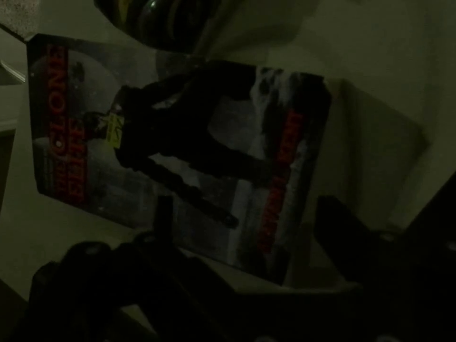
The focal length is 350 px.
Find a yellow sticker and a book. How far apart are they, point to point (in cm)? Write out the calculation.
Yellow sticker: at (116, 120), depth: about 19.5 cm
Book: at (182, 126), depth: about 17.9 cm
Gap in the image plane: about 3.7 cm
Depth gap = 19.5 - 17.9 = 1.6 cm
Straight-line distance = sqrt(gap in the image plane^2 + depth gap^2) = sqrt(3.7^2 + 1.6^2) = 4.0 cm
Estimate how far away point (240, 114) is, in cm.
16.4
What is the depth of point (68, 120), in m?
0.210
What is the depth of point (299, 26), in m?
0.171
